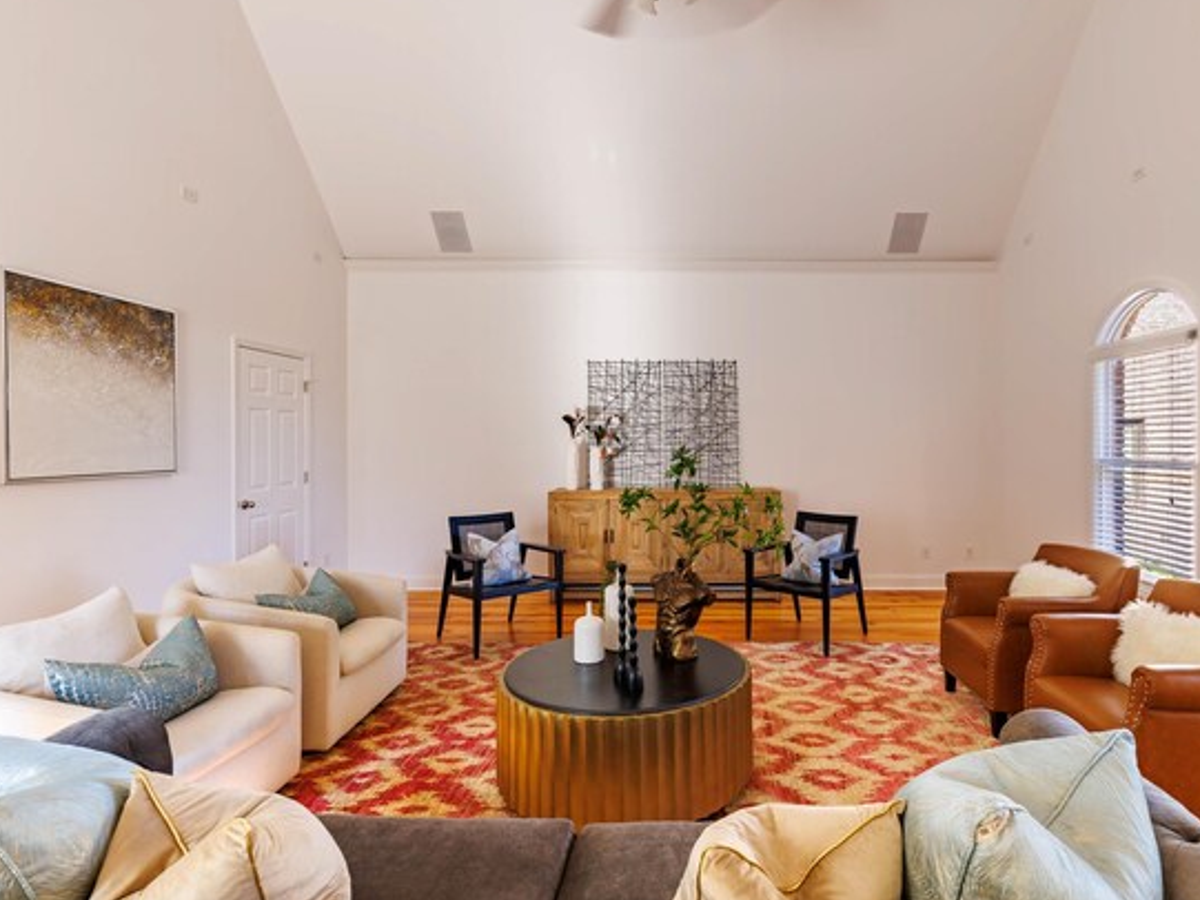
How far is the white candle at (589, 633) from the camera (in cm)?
272.9
